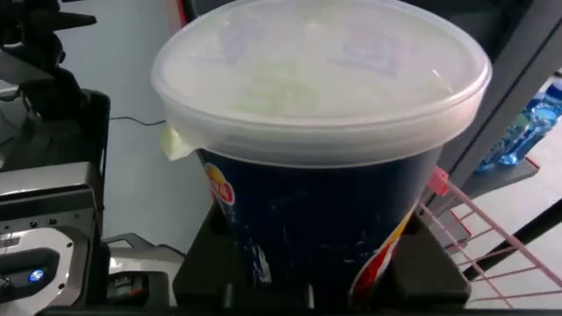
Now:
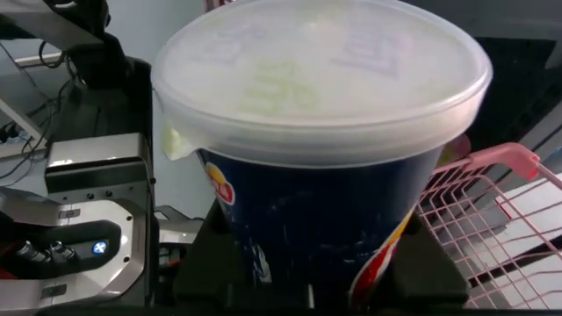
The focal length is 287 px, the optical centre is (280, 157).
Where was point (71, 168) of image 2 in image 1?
[15, 198]
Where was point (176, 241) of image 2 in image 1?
[139, 270]
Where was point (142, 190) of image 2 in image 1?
[88, 217]
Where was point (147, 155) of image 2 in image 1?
[95, 183]
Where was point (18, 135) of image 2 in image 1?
out of view
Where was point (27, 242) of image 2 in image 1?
out of view
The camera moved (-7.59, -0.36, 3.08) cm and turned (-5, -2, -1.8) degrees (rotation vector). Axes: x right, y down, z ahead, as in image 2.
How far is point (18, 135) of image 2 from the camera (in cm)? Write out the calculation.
In image 1: out of view, so can't triangulate
Estimated depth ≈ 126.2 cm
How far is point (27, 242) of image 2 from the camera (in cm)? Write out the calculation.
In image 1: out of view, so can't triangulate
Estimated depth ≈ 36.6 cm
